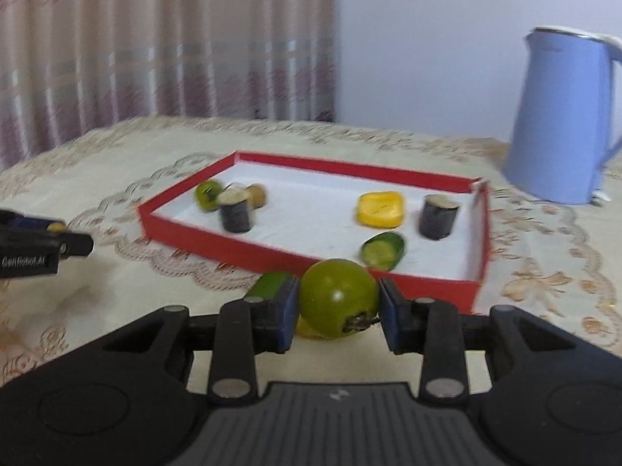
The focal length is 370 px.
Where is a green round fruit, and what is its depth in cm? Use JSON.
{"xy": [339, 294], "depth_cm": 12.3}
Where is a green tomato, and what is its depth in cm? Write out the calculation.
Pixel: (206, 192)
Edges: (203, 211), (212, 180)
Size in the image = √((212 - 203)² + (211 - 180)²) = 32 px
Actual size ≈ 3.5 cm
Depth = focal length · actual size / size in the image = 370 · 3.5 / 32 = 40.5 cm
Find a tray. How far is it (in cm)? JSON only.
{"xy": [306, 223], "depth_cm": 36.4}
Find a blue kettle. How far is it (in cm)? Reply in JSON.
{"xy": [559, 155], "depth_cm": 40.8}
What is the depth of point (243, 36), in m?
1.122
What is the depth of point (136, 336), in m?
0.072
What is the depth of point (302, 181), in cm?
45.0
